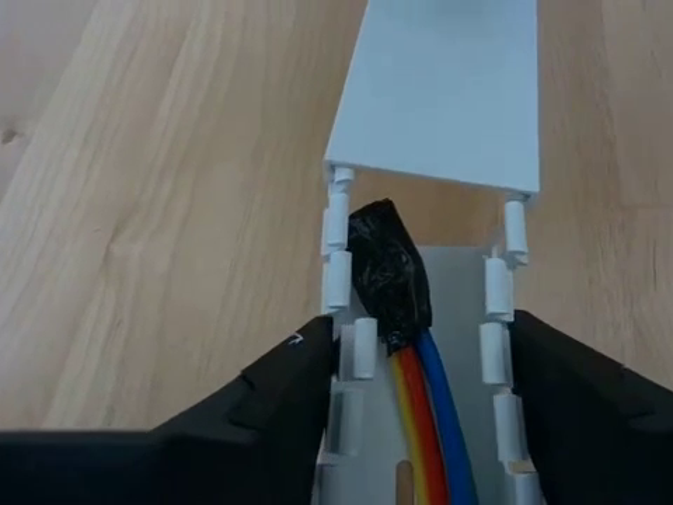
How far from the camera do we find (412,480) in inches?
4.52

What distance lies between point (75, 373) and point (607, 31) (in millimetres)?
234

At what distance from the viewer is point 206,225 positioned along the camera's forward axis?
0.522ft

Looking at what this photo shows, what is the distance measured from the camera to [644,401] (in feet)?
0.194

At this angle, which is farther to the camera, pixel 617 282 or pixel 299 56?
pixel 299 56

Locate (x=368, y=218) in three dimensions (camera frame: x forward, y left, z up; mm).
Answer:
(121, -9, 9)

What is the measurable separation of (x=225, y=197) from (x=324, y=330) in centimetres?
8.6

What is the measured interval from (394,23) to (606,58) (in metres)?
0.117

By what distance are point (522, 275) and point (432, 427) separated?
0.192ft

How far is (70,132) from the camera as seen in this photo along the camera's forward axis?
18.0 cm

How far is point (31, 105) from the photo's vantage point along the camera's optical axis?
18.7cm

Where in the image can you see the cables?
(422,413)

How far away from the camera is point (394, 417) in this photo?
0.391ft

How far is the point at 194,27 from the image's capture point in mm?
198

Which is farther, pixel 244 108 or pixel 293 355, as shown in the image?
pixel 244 108

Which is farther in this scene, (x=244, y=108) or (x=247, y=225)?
(x=244, y=108)

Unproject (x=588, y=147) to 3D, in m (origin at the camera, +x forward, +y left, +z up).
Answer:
(0.159, -0.092, 0.038)

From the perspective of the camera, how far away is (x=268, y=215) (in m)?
0.159
